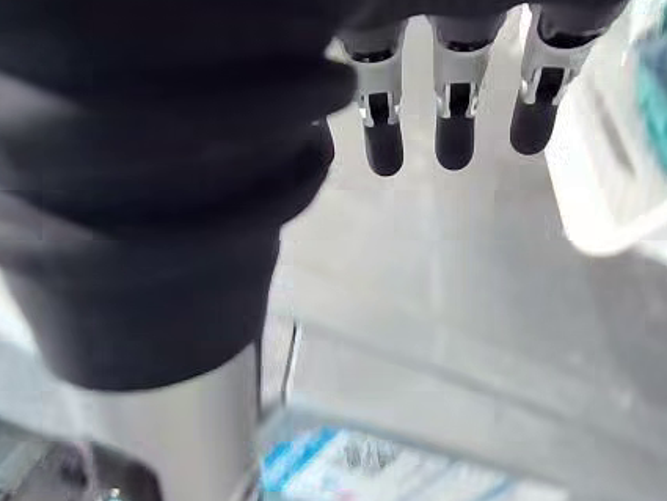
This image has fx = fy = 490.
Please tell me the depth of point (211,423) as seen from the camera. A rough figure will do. Maybe 0.09 metres.
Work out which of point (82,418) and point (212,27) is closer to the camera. Closer: point (212,27)
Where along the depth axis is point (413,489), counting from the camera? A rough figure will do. 0.22 metres or so.
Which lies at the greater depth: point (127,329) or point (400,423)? Point (400,423) is more distant.
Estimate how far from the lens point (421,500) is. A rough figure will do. Point (421,500) sits about 0.23 metres away.
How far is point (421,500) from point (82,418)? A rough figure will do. ~0.19 metres
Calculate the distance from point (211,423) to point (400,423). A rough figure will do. 0.13 metres or so.
